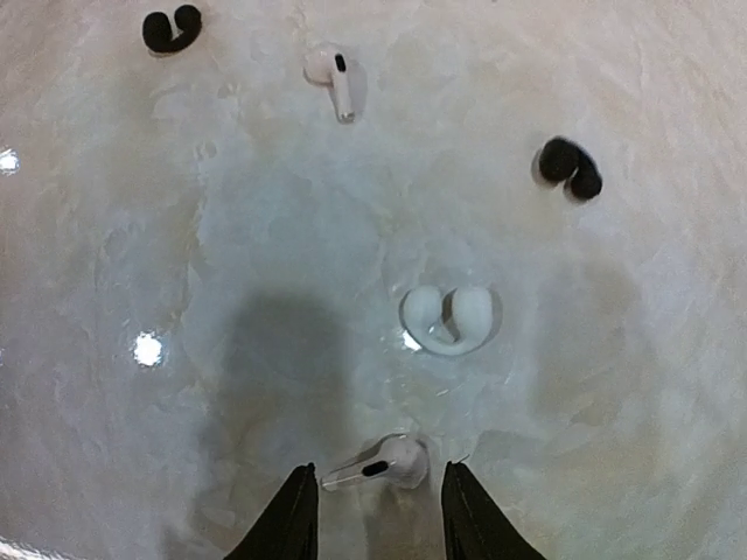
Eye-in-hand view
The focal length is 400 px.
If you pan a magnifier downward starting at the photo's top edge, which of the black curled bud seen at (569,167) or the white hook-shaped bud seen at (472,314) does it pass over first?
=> the black curled bud
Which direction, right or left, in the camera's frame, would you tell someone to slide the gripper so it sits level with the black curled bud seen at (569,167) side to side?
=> right
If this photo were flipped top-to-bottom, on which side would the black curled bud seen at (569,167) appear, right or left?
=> right
